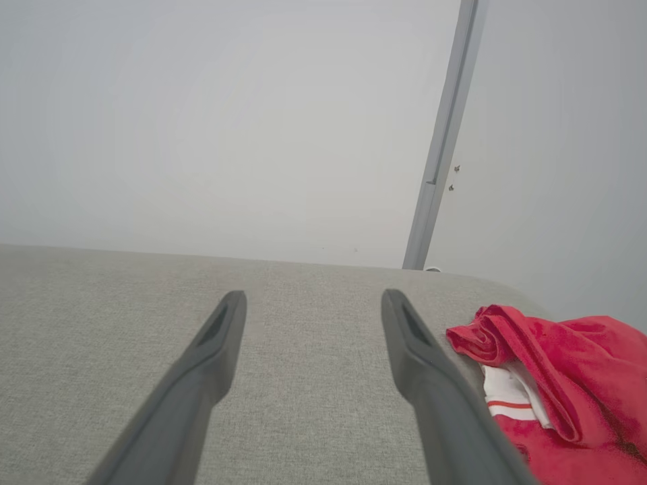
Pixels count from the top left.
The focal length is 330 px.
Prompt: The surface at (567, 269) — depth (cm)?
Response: Approx. 79.9 centimetres

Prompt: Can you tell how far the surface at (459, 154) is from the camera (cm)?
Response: Approx. 69.2 centimetres

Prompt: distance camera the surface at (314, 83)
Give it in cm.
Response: Approx. 55.7 centimetres

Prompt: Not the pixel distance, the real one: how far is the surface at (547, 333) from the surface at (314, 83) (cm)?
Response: Approx. 48.2 centimetres

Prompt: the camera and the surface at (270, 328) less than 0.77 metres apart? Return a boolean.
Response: True

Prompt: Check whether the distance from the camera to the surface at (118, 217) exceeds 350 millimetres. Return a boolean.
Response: True

